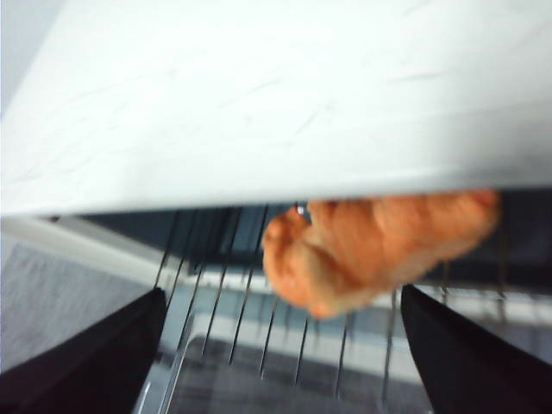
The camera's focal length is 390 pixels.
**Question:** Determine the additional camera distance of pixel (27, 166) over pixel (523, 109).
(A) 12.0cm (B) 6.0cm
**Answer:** (A)

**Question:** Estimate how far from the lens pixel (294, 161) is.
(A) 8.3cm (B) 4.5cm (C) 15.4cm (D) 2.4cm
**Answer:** (A)

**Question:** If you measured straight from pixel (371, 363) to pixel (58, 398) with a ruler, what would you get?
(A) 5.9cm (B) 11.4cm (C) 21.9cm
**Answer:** (C)

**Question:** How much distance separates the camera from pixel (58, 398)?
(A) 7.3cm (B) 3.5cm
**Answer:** (A)

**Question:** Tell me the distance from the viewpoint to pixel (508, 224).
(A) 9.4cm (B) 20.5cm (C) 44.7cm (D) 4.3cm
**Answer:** (B)

